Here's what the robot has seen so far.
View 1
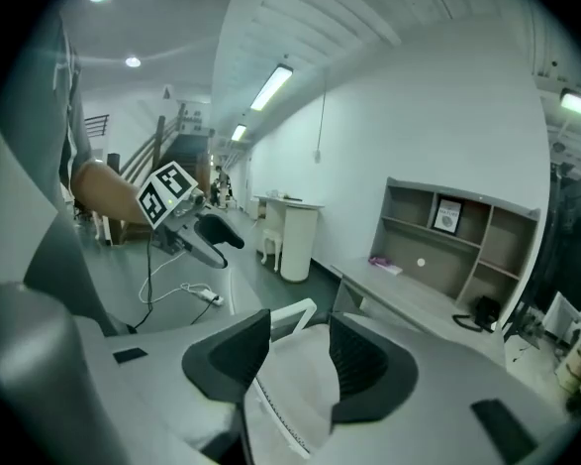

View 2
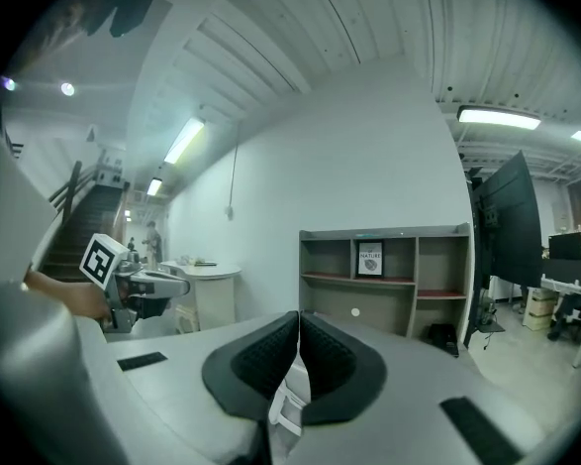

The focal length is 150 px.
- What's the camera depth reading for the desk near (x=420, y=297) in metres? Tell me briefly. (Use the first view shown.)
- Around 0.58 metres.
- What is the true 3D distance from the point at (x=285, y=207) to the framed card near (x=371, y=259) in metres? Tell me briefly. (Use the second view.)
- 0.74 metres
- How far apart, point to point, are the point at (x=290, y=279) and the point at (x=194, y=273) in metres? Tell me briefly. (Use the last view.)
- Close to 0.71 metres.
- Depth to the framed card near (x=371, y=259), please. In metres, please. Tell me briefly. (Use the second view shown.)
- Roughly 0.75 metres.
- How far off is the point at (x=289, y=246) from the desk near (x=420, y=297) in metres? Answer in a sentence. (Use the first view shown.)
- It's about 1.07 metres.
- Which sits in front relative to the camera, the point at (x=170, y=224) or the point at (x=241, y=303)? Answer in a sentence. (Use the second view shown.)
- The point at (x=241, y=303) is closer to the camera.
